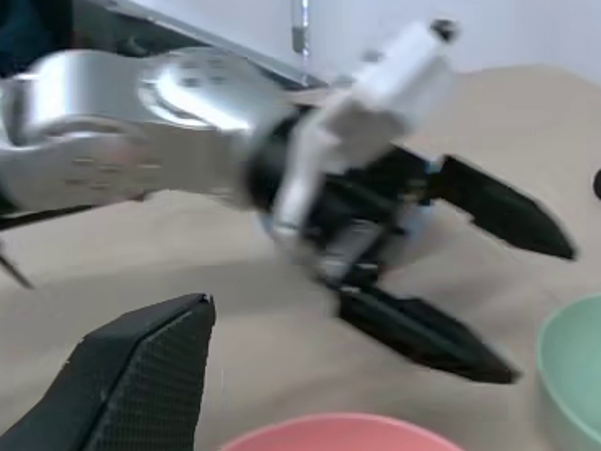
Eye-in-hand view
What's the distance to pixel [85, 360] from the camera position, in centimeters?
Looks like 7.6 centimeters.
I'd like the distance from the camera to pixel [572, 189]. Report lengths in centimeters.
Estimated at 55.6 centimeters.
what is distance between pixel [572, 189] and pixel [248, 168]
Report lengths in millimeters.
That's roughly 377 millimeters.
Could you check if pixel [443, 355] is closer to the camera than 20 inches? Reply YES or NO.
YES.
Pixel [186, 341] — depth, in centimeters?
I'd estimate 9.3 centimeters.
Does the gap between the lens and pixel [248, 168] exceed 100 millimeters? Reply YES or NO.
YES.
